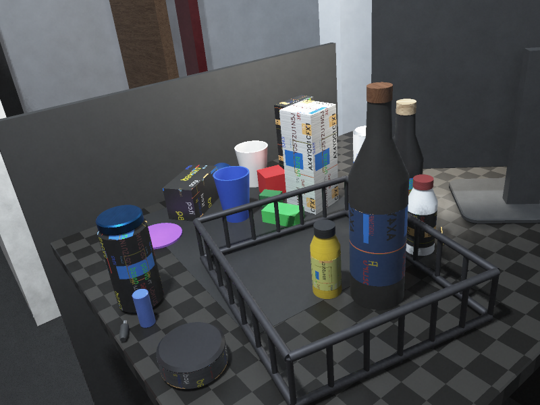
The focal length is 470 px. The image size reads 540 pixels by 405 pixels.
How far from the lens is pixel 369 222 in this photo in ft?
1.956

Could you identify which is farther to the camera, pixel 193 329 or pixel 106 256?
pixel 106 256

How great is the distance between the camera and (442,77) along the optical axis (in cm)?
80.0

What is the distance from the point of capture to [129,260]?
25.62 inches

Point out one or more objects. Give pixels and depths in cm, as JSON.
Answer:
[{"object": "coaster", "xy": [164, 234], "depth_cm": 88.9}, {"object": "cylinder", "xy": [144, 308], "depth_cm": 65.0}, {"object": "jar", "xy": [129, 254], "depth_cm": 64.7}, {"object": "bottle", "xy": [325, 260], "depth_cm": 65.5}]

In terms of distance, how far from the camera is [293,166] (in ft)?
2.951

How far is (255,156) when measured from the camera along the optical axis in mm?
1006

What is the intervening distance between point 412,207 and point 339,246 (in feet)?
0.495

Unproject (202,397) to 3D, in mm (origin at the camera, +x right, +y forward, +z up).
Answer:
(-79, 549, -226)

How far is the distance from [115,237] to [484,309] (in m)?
0.495

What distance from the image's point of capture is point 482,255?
29.36 inches

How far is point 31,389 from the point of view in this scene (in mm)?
1517

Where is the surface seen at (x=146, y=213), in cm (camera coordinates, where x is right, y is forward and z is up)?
(-25.5, 98.3, -2.3)

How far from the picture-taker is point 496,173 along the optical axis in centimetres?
99.9

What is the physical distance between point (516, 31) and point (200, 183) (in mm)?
605

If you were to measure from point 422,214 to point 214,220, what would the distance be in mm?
397

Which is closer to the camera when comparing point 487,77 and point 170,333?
point 170,333

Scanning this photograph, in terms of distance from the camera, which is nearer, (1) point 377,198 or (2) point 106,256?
(1) point 377,198
